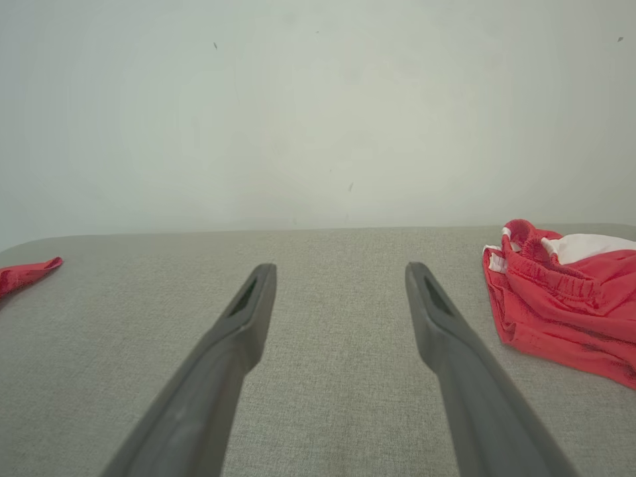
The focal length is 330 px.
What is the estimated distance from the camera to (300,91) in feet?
1.64

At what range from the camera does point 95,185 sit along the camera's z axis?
70.2cm

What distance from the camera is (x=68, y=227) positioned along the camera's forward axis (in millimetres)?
791

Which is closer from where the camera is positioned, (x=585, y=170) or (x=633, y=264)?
(x=633, y=264)

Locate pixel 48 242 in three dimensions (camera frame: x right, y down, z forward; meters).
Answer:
(-0.452, 0.007, 0.576)

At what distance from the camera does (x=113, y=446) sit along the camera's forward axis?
0.23 m

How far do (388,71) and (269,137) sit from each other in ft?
0.71

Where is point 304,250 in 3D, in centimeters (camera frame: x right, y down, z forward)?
(-1.6, 1.4, 40.5)

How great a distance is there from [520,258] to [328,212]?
386 millimetres

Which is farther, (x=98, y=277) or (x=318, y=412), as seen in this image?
(x=98, y=277)

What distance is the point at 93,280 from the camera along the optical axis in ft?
1.36

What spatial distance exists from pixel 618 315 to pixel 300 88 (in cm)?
47.3

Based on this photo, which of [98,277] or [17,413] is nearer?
[17,413]

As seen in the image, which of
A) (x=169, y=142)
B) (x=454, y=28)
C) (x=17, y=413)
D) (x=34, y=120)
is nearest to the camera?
(x=17, y=413)

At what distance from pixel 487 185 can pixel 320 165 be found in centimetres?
27.9

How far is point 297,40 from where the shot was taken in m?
0.47

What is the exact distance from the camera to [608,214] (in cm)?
47.6

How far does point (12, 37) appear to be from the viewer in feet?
1.89

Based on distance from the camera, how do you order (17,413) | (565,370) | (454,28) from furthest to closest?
(454,28) > (17,413) > (565,370)

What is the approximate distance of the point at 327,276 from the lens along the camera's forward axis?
0.35 m

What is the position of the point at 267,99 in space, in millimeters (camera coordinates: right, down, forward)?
(-78, -219, 520)

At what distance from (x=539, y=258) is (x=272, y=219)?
0.47 metres

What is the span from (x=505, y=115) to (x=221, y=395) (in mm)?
519
